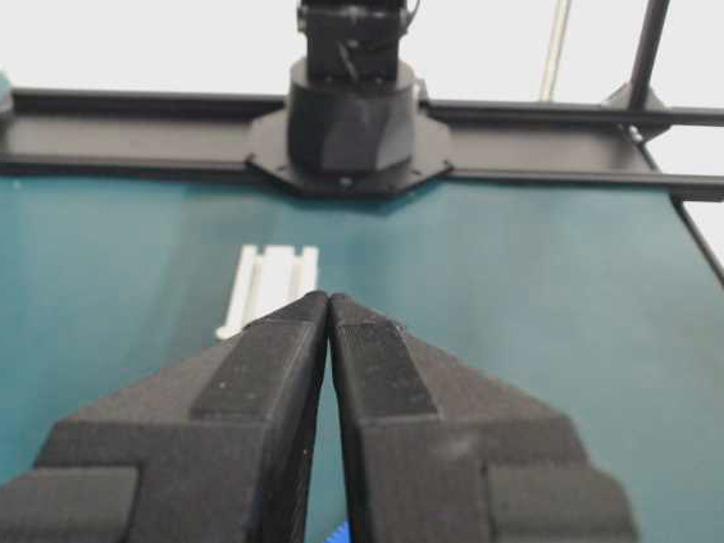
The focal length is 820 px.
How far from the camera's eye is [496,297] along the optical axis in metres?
0.63

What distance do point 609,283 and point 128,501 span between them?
0.61m

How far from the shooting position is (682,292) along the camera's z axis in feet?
2.12

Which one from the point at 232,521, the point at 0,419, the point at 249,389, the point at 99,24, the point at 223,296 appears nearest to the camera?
the point at 232,521

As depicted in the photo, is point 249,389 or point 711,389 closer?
point 249,389

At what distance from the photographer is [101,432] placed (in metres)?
0.09

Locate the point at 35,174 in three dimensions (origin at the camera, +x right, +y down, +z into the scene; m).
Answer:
(-0.326, -0.097, 0.809)

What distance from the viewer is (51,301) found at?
61.4 centimetres

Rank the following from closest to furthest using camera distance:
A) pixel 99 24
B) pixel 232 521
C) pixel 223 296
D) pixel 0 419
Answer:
1. pixel 232 521
2. pixel 0 419
3. pixel 223 296
4. pixel 99 24

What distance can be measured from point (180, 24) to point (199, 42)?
34mm

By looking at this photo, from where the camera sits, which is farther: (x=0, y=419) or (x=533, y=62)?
(x=533, y=62)

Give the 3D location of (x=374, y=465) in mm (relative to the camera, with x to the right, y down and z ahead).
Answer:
(1, 21, 89)

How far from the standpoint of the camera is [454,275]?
0.66 meters

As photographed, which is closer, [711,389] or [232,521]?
[232,521]

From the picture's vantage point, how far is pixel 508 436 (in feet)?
0.30

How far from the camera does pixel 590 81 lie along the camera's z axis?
1226mm

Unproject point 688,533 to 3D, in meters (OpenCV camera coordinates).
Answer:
(0.175, 0.140, 0.435)

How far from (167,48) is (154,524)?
110.5cm

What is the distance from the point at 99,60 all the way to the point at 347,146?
532 mm

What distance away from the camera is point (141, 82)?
1.13 m

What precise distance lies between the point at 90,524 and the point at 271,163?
28.54 inches

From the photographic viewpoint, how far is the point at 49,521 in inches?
3.02

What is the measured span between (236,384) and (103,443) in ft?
0.07
